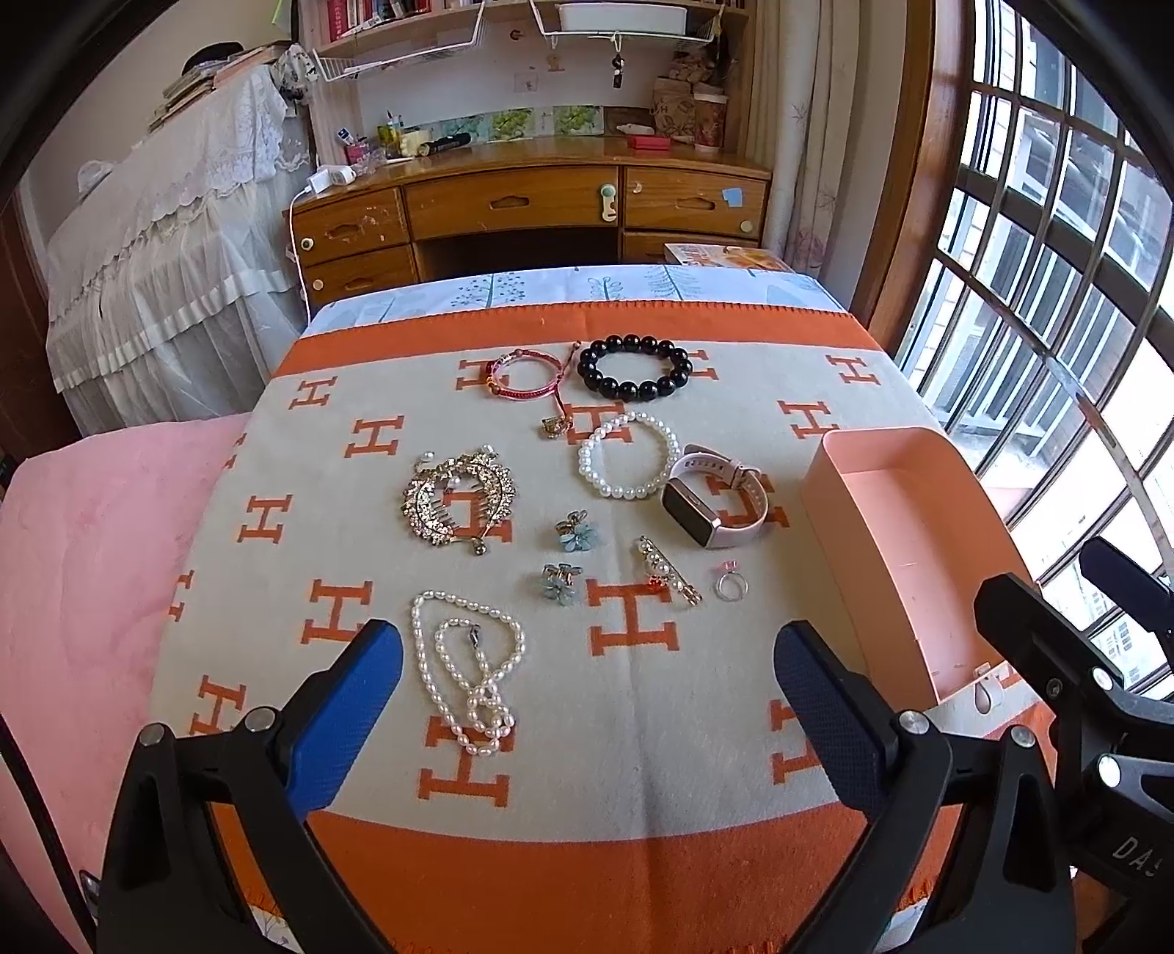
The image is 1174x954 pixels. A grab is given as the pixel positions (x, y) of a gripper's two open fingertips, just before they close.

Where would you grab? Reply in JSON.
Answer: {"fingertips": [[540, 538], [612, 533]]}

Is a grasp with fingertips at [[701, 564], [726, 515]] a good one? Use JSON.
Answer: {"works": true}

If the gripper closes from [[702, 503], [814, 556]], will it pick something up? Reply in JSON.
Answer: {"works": false, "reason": "blocked"}

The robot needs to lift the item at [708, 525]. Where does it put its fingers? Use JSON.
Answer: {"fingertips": [[649, 495], [762, 553]]}

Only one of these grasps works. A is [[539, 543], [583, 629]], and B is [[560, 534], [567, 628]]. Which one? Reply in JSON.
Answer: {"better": "A", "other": "blocked"}

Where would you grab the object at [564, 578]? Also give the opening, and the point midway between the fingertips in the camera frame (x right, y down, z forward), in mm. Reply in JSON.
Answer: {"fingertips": [[527, 553], [598, 616]], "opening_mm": 57, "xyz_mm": [-13, 47, 245]}

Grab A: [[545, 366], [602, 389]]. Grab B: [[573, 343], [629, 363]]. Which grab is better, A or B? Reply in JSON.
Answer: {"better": "B", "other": "finger_hits_object"}

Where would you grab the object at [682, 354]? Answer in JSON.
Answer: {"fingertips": [[656, 371], [703, 376]]}

